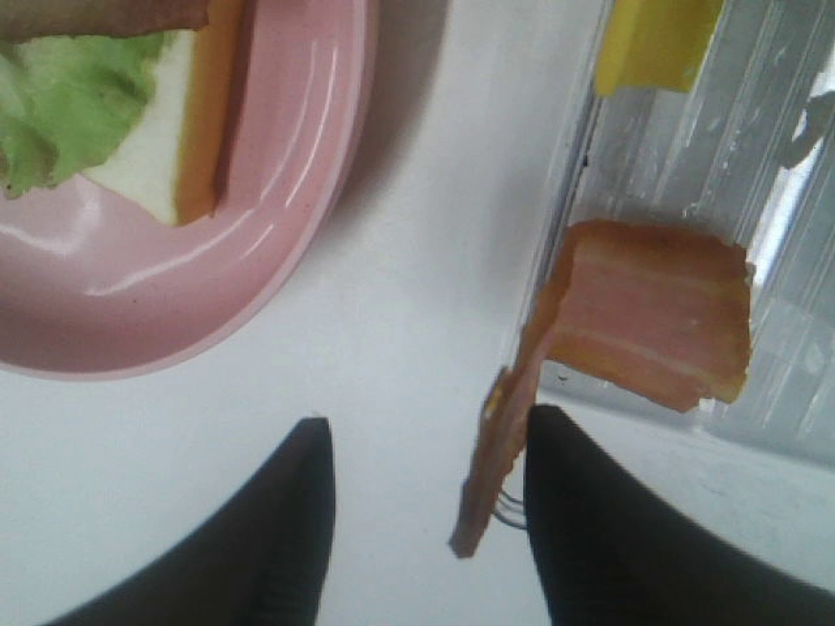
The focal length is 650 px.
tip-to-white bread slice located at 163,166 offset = 64 millimeters to the left, 42 millimeters up, 69 millimeters forward
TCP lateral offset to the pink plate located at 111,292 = 95 millimeters to the left
